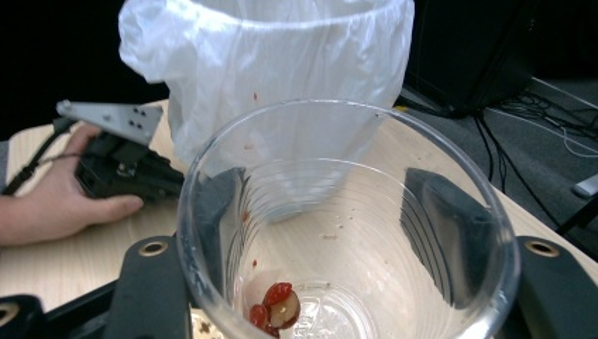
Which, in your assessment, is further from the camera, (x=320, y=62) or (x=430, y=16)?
(x=430, y=16)

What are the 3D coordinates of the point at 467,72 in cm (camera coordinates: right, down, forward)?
(83.4, -47.6, 150.4)

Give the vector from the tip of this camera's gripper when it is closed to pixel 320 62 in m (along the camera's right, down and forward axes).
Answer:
(0.008, -0.085, 0.115)

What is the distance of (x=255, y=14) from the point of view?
0.36 metres

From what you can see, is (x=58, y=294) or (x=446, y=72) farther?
(x=446, y=72)

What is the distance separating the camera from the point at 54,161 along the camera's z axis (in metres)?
0.30

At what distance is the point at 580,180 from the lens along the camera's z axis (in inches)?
54.37

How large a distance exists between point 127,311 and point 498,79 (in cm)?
190.1

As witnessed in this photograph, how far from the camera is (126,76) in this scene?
1130 millimetres

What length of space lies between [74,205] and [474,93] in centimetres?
172.5

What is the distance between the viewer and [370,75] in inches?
9.64

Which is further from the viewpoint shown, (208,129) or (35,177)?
(35,177)

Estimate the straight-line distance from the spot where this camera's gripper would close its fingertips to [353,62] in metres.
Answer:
0.15

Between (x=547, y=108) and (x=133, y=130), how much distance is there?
7.329 feet

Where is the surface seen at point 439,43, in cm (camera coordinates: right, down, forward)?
(71.0, -63.6, 153.8)

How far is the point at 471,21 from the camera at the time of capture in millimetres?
1387

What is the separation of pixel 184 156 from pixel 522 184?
151.3cm

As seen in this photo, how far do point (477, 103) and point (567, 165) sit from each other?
0.50 m

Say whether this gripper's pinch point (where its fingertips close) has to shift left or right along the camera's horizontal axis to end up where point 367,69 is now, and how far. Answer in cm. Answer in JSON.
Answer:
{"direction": "right", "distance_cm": 4.5}

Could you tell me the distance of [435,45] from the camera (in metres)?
1.56

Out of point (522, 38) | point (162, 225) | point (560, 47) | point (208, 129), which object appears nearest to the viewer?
point (208, 129)

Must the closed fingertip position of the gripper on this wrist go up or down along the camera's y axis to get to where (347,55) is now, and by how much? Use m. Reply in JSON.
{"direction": "up", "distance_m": 0.092}

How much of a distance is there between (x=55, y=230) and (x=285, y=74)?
0.28m

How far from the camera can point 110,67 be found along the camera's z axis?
1085mm

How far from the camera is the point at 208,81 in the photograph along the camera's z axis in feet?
0.73

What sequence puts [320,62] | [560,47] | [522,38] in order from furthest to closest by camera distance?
[560,47]
[522,38]
[320,62]

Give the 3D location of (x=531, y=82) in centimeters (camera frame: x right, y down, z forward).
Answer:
(142.1, -52.9, 185.9)
